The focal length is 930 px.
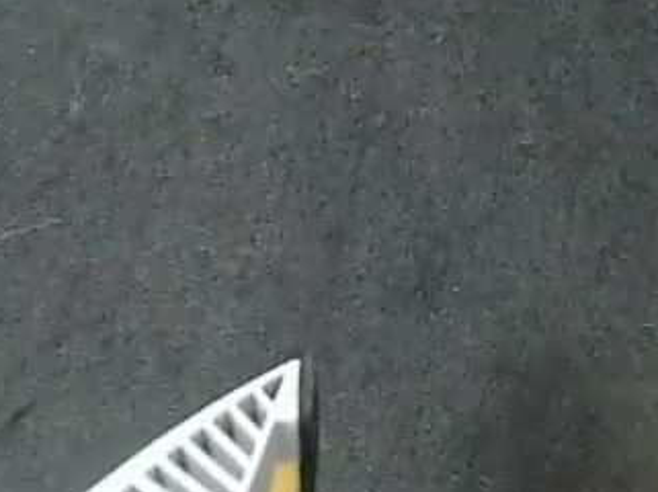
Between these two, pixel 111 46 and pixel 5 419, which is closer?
pixel 5 419

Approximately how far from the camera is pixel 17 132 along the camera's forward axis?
210 mm

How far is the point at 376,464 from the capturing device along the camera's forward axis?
0.585 ft

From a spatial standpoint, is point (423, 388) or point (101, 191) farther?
point (101, 191)

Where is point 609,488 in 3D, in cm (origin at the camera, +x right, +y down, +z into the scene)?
(5.2, 4.5, 17.1)

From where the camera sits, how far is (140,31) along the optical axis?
0.702 ft

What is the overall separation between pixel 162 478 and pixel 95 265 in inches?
3.99

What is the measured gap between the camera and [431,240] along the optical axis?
0.624ft

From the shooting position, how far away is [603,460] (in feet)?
0.568

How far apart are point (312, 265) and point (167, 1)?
0.240 ft

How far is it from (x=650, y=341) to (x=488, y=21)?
0.253 feet

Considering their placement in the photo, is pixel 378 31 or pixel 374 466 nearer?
pixel 374 466

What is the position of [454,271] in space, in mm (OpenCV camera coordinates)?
(25, 5, 187)

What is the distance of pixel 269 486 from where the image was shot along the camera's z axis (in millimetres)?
109

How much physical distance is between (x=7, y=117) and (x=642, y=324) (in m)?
0.144

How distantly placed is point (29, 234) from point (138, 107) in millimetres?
36

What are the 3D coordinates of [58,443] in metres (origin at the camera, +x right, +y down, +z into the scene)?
(-0.053, 0.039, 0.188)

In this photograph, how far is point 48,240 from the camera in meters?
0.201

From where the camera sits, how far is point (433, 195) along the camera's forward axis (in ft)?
0.633

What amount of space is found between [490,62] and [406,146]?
2.7cm

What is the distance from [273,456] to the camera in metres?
0.111
